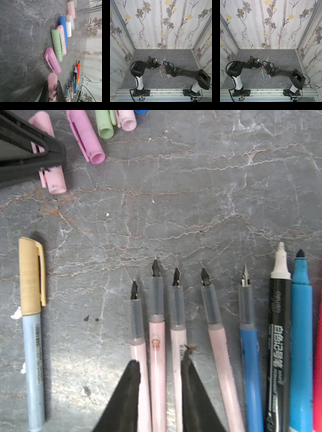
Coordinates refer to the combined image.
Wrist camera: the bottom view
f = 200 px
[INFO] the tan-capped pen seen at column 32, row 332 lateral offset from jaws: left 9 centimetres
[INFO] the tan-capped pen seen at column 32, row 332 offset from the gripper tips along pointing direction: 5 centimetres
